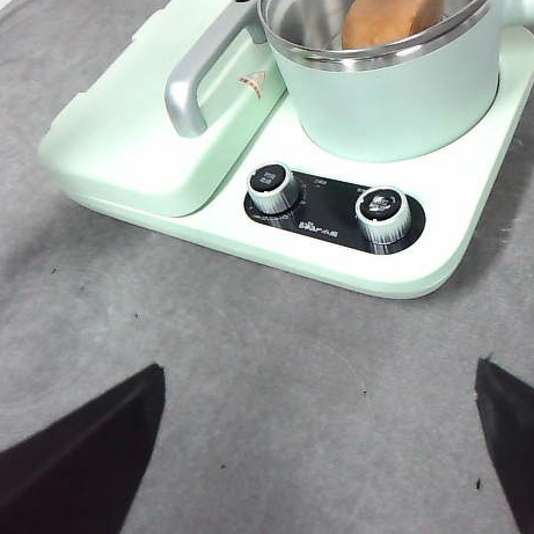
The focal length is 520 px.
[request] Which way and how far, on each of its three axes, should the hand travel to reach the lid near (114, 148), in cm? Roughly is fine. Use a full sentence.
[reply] My fingers reach the lid near (114, 148) once I move 16 centimetres left, 0 centimetres up and 30 centimetres forward.
